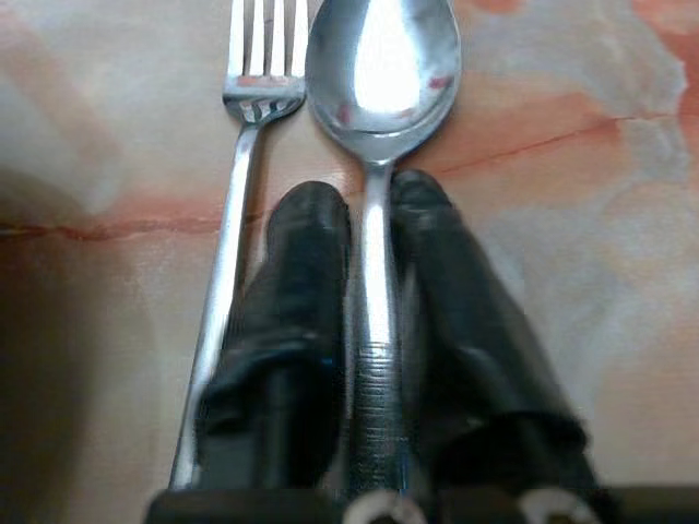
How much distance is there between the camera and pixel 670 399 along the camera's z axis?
0.081 m

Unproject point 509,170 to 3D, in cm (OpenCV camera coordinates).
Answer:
(4.0, -2.1, 10.5)

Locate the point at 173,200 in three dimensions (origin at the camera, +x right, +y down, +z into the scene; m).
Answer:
(-0.042, -0.013, 0.103)

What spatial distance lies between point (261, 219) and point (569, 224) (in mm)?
71

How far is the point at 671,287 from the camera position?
90 millimetres

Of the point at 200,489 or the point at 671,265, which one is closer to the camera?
the point at 200,489

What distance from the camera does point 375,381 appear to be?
3.04 inches

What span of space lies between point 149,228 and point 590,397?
0.102m

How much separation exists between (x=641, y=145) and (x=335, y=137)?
0.076m

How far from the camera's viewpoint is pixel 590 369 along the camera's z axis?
3.39 inches

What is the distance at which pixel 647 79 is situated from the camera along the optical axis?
0.368ft

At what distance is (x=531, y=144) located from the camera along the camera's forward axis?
4.23 inches

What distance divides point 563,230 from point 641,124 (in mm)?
38

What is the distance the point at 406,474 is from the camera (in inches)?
2.78

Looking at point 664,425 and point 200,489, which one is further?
point 664,425

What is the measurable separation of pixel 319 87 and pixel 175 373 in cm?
7.2

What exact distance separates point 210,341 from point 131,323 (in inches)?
0.92

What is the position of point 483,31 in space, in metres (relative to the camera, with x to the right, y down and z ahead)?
(0.039, -0.064, 0.122)

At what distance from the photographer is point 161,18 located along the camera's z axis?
125 millimetres

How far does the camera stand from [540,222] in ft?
0.328
